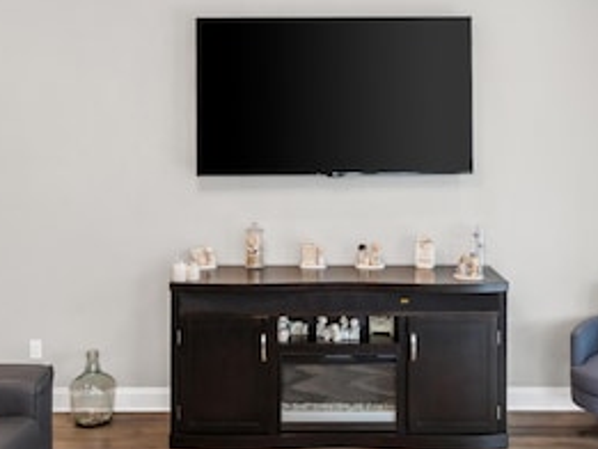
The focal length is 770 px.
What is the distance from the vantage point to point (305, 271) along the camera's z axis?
439 centimetres

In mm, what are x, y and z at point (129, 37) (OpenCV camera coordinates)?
(-986, -1095, 4451)

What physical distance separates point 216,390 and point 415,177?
1604mm

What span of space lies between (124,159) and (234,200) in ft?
2.24

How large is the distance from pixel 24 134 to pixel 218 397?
74.2 inches

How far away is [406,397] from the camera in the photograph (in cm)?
409

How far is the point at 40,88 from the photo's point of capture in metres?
4.50

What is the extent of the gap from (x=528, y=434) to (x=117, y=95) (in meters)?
2.97

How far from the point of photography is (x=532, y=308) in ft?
14.9

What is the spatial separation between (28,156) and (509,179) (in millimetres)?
2801

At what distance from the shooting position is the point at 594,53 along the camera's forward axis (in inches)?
171

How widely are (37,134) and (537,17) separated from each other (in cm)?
299

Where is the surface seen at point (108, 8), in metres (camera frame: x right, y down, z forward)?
(-1.11, -1.27, 4.44)

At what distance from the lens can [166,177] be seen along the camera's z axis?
4.53 metres

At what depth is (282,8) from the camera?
438 centimetres

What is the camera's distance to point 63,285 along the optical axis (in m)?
4.63

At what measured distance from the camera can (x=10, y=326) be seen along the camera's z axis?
4.67 m

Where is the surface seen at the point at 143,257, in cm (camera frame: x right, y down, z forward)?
(-90, 18, 459)
